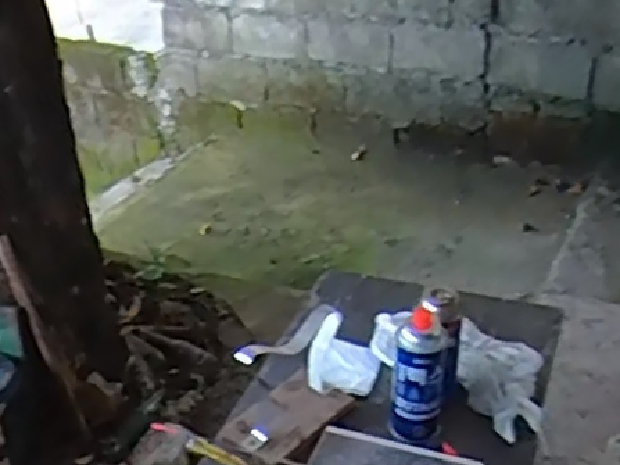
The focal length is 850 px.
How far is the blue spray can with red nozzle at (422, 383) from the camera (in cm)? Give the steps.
Edge pixels: (424, 306), (412, 444)
Actual size ~ 18.1 cm
Apparent size = sqrt((424 - 412)**2 + (444 - 306)**2) = 139 px
Depth = focal length * actual size / apparent size = 850 * 18.1 / 139 = 110.7 cm
